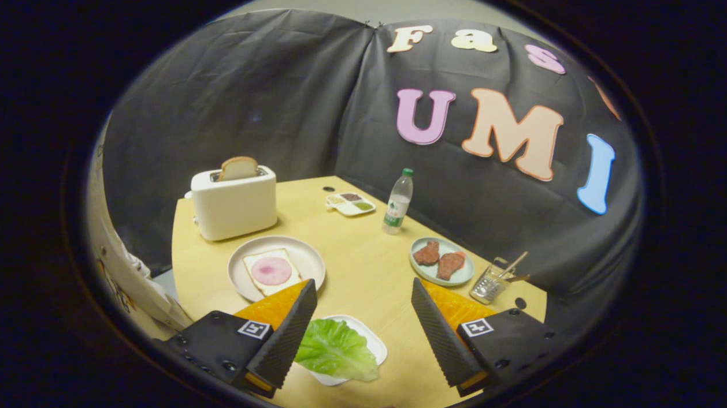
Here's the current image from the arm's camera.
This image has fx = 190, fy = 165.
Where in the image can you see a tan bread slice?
<238, 167>
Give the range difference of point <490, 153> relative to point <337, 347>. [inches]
11.7 in.
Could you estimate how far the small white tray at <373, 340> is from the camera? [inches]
9.6 in.
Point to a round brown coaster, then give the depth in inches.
Not in this picture.
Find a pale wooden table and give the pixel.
<364, 255>
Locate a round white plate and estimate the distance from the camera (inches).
<301, 255>, 16.2 in
